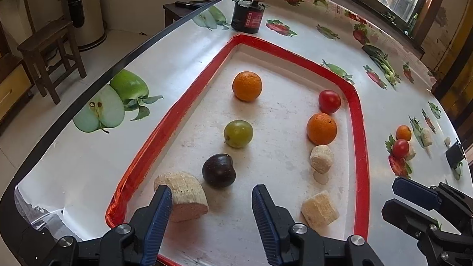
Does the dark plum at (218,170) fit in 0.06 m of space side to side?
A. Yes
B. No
A.
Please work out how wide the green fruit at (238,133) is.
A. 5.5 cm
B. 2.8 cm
B.
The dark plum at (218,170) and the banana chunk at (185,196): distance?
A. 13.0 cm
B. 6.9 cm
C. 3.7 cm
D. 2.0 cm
C.
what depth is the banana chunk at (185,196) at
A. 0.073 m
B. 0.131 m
B.
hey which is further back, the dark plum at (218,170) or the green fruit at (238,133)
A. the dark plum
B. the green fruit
B.
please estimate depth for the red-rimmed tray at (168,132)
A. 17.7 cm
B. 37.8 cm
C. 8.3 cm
A.
